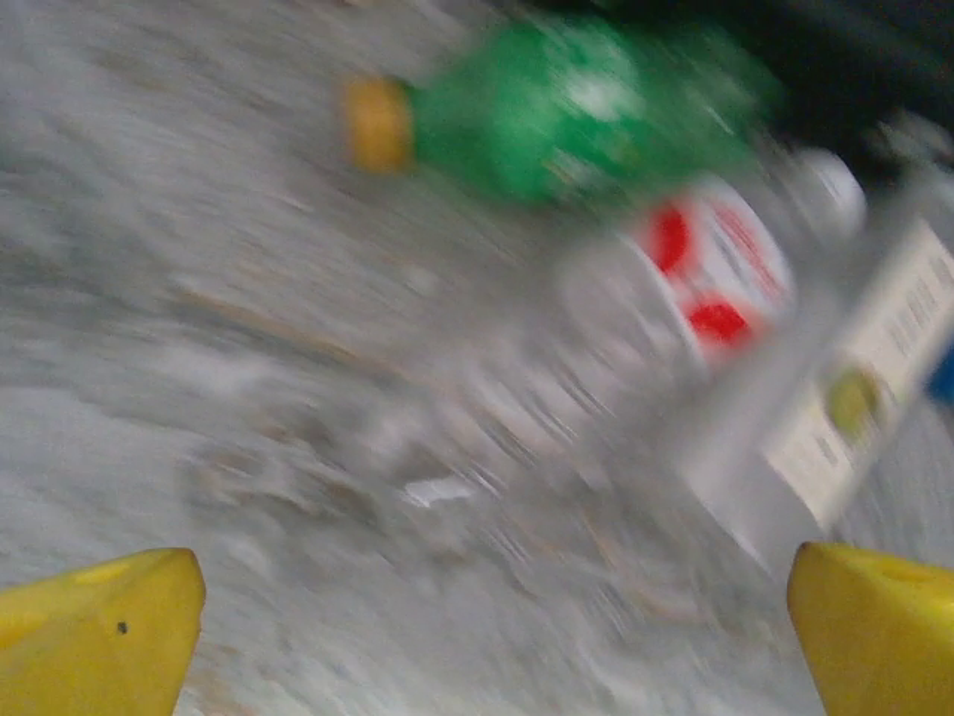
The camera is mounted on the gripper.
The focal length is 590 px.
To carry the green bottle located at (582, 105) over to the white-labelled bottle located at (857, 396), should the arm head toward the right side of the frame?
Answer: yes
Ranked by vertical place in the image, with rank 1 nearest the top edge, which of the white-labelled bottle located at (857, 396) or the green bottle located at (582, 105) has the higher-numbered rank?
Answer: the white-labelled bottle
Turn the image a quarter turn anticlockwise: which of the white-labelled bottle located at (857, 396) or the green bottle located at (582, 105) is then nearer the left-hand edge?
Answer: the green bottle
Sliding the green bottle located at (582, 105) straight sideways in the image until it meets the white-labelled bottle located at (857, 396), which direction would it travel: right or left?
Answer: right
